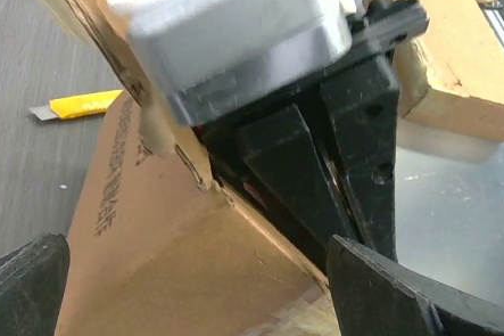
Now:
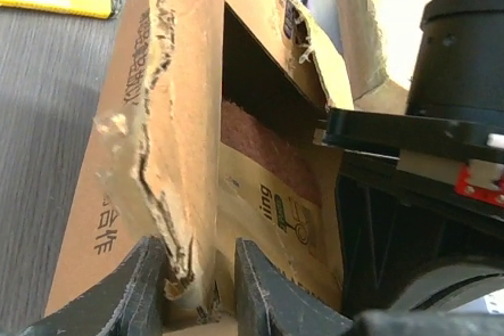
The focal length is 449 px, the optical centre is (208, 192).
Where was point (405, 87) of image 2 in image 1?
[453, 91]
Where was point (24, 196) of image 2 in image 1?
hidden
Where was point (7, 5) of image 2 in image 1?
[78, 115]
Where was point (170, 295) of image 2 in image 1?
moved
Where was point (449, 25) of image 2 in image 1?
moved
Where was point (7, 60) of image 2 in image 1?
[84, 158]
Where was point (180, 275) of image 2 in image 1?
moved
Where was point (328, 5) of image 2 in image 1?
hidden
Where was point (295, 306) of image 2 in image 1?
on the gripper
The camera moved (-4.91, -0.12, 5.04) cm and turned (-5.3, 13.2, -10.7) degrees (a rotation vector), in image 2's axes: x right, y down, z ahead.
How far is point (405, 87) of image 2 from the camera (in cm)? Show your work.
Match in image 1: (453, 91)
Lens distortion: small
Without the rotation = (453, 91) rotated by (5.3, -13.2, 10.7) degrees = (352, 93)
Disparity in x = 352 − 405 = -53 px
Pixels from centre = 352 − 208 = 144 px
Depth = (focal length × move right − pixels from centre × move ahead) ÷ disparity = (449 × (-4.91) − 144 × 5.04) ÷ (-53) = (-2204.59 − 725.76) ÷ (-53) = -2930.35 ÷ (-53) = 55.3 cm
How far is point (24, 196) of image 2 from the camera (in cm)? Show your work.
Match in image 1: hidden, so can't triangulate
Depth by eye ≈ 30.0 cm
